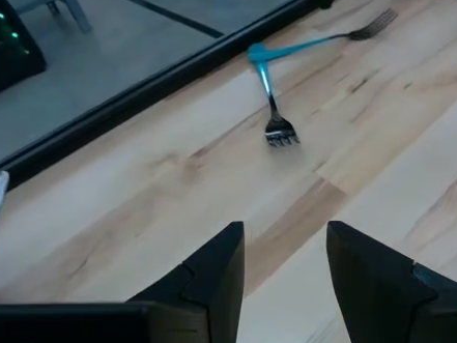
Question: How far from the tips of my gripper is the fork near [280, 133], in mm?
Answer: 198 mm.

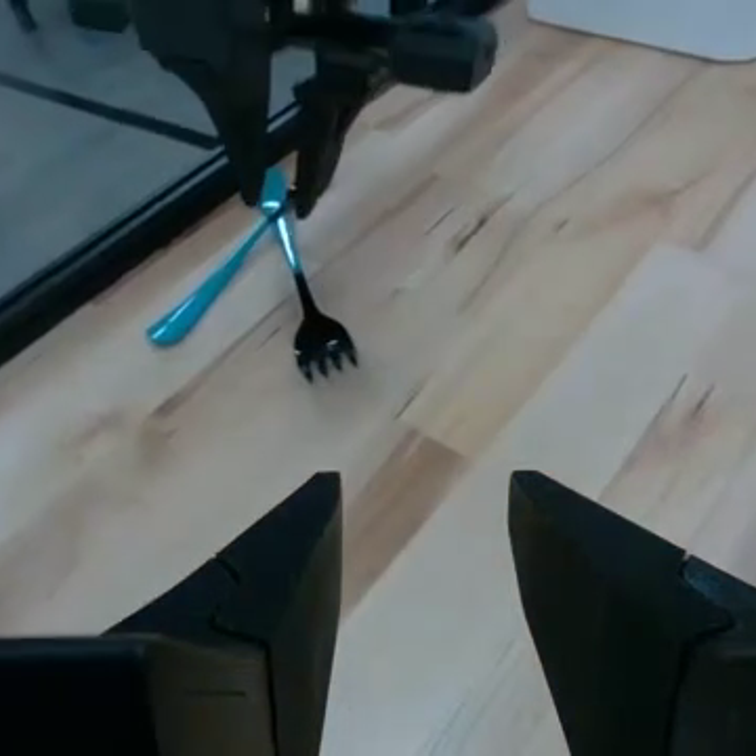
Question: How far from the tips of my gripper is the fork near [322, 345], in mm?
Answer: 201 mm.

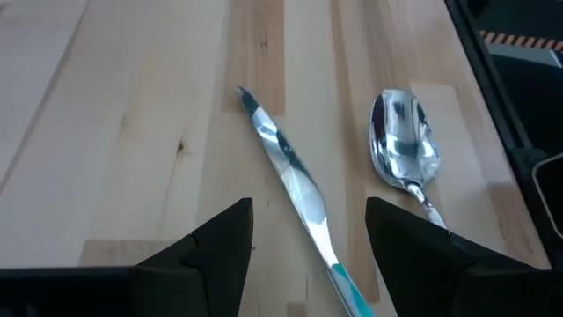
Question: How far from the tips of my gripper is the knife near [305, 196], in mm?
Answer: 33 mm.

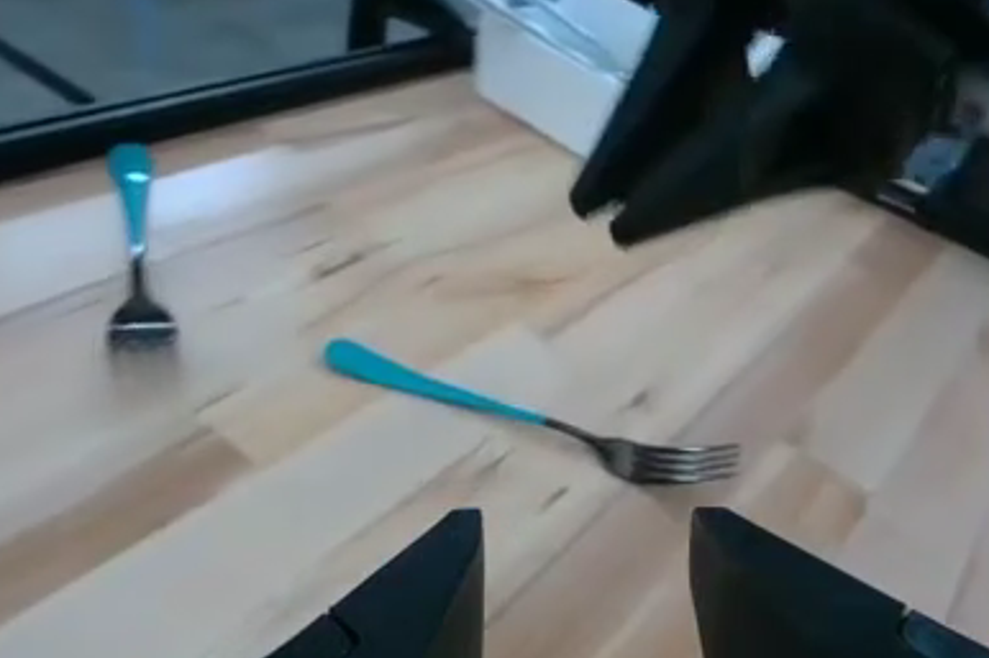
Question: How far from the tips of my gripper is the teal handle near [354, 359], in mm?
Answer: 258 mm.

